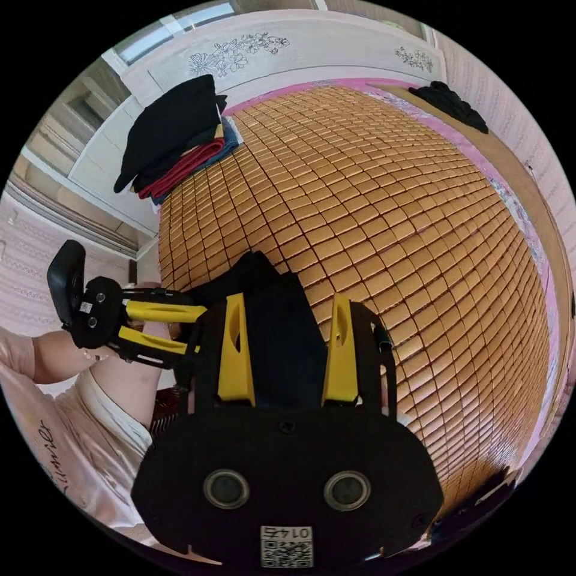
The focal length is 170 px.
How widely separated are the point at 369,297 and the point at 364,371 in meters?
0.171

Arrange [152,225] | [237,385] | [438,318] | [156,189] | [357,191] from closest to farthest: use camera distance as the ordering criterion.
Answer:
1. [237,385]
2. [438,318]
3. [357,191]
4. [156,189]
5. [152,225]

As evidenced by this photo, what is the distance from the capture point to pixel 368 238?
0.761ft

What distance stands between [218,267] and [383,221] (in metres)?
0.286

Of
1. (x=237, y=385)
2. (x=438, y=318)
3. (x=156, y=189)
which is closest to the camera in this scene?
(x=237, y=385)

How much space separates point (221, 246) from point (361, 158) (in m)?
0.334

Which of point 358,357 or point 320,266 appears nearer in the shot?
point 358,357

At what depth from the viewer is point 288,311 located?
0.754 feet

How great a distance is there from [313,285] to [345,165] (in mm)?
256

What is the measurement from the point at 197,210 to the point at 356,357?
0.417m

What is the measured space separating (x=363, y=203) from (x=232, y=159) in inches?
13.78

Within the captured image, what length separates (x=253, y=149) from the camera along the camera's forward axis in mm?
335

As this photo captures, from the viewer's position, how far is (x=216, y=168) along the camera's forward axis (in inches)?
13.76

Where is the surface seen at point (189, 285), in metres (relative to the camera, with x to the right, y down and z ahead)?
(-0.190, -0.017, 0.288)

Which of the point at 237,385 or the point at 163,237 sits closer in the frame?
the point at 237,385

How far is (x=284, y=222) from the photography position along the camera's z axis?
0.869 ft

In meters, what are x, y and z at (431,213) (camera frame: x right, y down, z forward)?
(0.248, -0.141, 0.214)

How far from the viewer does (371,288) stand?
8.53 inches

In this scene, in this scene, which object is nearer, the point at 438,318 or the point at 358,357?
the point at 358,357

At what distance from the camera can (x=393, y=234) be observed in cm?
22.3

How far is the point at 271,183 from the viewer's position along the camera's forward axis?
291 mm

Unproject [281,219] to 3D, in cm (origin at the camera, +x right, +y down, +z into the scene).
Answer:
(-1.4, -12.6, 26.8)

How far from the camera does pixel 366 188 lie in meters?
0.247
